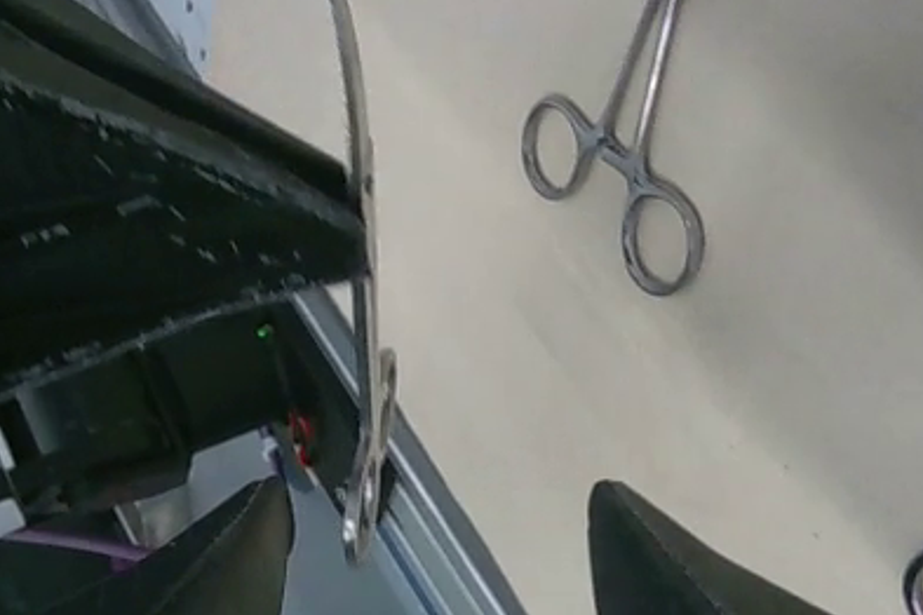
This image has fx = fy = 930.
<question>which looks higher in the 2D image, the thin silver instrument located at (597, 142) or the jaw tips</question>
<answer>The thin silver instrument located at (597, 142).</answer>
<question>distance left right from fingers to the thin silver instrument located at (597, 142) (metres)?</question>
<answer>Right: 0.039 m.</answer>
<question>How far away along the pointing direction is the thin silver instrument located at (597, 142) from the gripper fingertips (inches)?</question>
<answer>About 4.4 in.</answer>
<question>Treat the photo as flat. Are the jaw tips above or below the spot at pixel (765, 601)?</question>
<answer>Above.</answer>
